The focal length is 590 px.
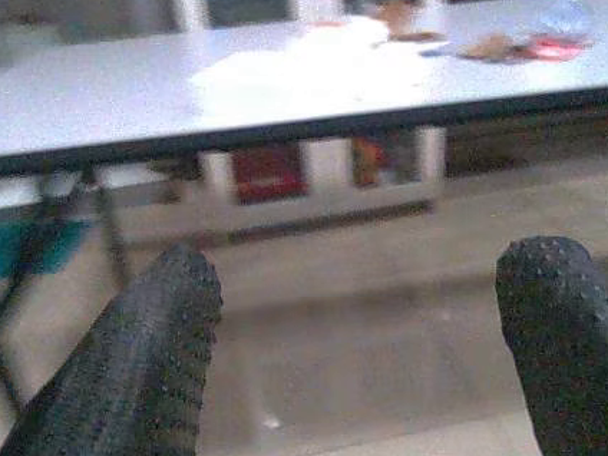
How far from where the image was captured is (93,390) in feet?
0.215

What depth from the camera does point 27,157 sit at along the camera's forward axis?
57.2cm

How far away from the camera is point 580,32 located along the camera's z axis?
747mm

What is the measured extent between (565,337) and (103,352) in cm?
6.0

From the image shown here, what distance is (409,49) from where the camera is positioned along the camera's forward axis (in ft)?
2.540

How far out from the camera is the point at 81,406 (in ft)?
0.209

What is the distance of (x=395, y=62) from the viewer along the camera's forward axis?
0.750 meters

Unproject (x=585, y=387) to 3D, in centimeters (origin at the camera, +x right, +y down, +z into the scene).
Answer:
(3.5, 2.0, 7.2)

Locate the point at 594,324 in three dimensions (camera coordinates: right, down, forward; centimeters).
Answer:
(3.8, 1.3, 7.5)

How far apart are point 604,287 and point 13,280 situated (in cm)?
85.9

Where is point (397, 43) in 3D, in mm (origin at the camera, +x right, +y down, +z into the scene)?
(123, -241, 762)

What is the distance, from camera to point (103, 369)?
0.224 feet

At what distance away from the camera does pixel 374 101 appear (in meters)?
0.617

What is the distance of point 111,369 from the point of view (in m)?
0.068

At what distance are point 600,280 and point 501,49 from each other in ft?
2.334

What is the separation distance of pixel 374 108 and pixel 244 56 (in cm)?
26.5
